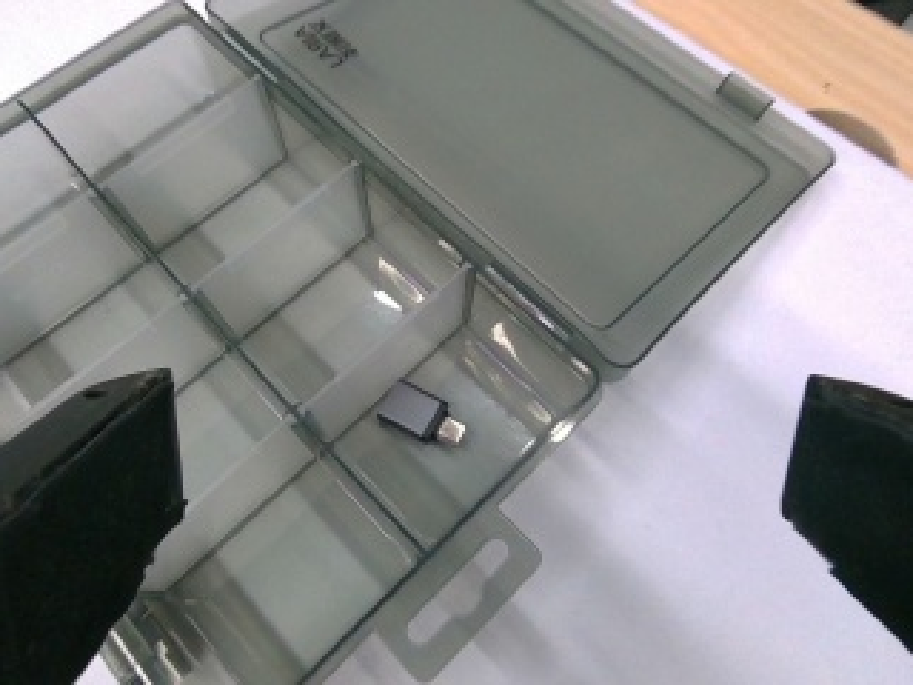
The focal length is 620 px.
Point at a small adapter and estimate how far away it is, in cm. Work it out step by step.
Location: (412, 409)
Opposite edges: (385, 397), (464, 437)
Size in pixels = √((464 − 385)² + (437 − 397)²) = 89 px
Actual size ≈ 2.8 cm
Distance from the camera = focal length × actual size / size in pixels = 620 × 2.8 / 89 = 19.5 cm
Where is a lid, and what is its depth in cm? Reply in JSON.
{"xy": [609, 164], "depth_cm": 23.0}
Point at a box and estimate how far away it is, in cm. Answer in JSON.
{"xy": [315, 201], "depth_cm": 18.4}
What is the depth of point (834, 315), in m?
0.210
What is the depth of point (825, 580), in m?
0.180
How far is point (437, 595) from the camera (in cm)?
14.9
